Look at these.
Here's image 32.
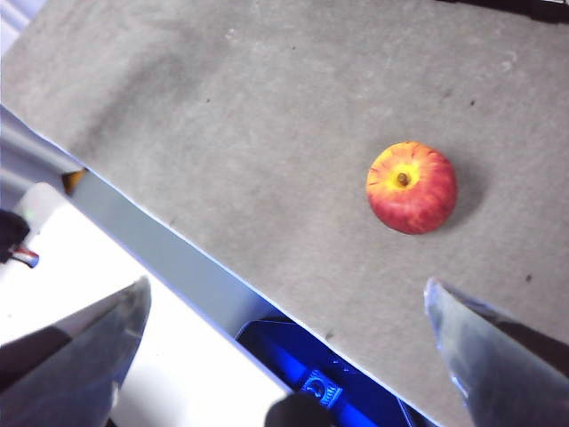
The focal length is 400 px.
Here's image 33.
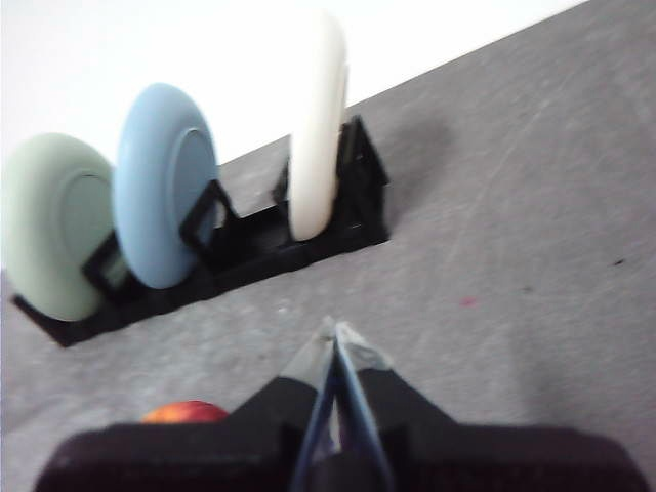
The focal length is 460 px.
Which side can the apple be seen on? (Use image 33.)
Left

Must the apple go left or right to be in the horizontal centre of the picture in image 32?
Left

